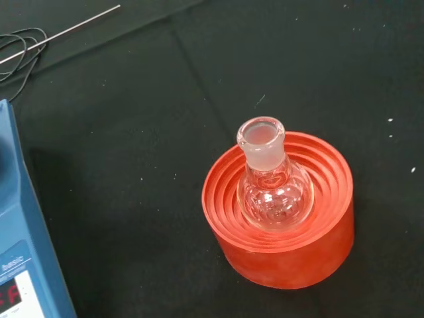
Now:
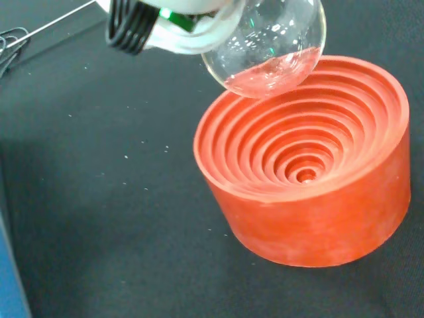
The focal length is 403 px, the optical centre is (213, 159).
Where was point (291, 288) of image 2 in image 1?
[263, 302]
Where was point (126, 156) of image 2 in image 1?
[141, 178]
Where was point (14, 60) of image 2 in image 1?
[36, 65]
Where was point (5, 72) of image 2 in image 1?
[28, 78]
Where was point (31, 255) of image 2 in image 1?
[66, 256]
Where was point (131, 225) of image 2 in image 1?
[146, 240]
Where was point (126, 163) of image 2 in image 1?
[141, 184]
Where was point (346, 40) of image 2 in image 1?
[325, 96]
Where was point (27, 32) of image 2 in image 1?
[45, 35]
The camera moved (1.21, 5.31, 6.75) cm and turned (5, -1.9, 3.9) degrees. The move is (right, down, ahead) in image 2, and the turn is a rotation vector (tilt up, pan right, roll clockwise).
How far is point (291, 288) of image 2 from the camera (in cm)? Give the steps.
Same point in image 1: (263, 302)
Lens distortion: small
With the camera's turn undone = (263, 302) rotated by (-5, 1.9, -3.9) degrees = (290, 339)
Disparity in y = 339 - 288 = 51 px
Pixels from centre = 339 - 159 = 180 px
Depth = (focal length × move down - pixels from centre × move ahead) / disparity = (403 × 5.31 - 180 × 6.75) / 51 = (2139.93 - 1215) / 51 = 924.93 / 51 = 18.1 cm
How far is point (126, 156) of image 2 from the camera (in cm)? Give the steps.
Same point in image 1: (141, 178)
Lens distortion: small
With the camera's turn undone = (141, 178) rotated by (-5, 1.9, -3.9) degrees = (157, 218)
Disparity in y = 218 - 156 = 62 px
Pixels from centre = 218 - 159 = 59 px
Depth = (focal length × move down - pixels from centre × move ahead) / disparity = (403 × 5.31 - 59 × 6.75) / 62 = (2139.93 - 398.25) / 62 = 1741.68 / 62 = 28.1 cm
